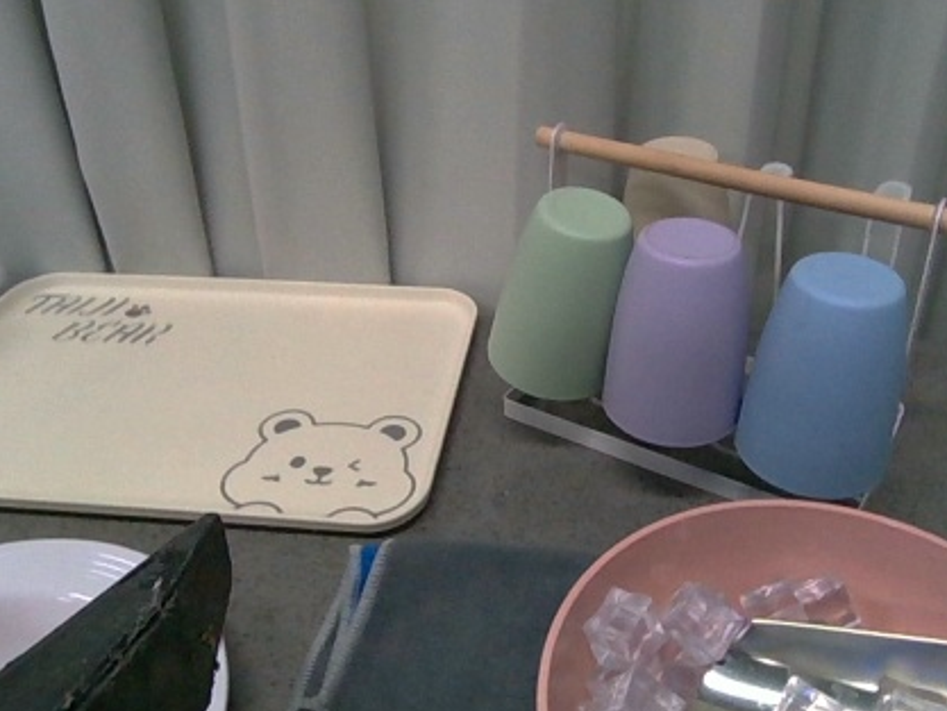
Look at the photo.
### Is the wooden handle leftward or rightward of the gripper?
right

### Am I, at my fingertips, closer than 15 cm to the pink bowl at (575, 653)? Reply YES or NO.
NO

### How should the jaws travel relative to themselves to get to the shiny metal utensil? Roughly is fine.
right: 11 cm, then down: 19 cm, then forward: 13 cm

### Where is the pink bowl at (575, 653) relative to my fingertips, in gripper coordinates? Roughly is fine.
right: 2 cm, then down: 20 cm, then forward: 15 cm

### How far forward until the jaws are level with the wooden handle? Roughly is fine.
41 cm

